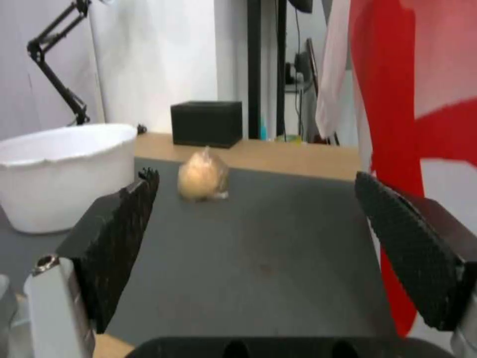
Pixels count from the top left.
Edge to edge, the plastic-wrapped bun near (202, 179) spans 3.7 inches.
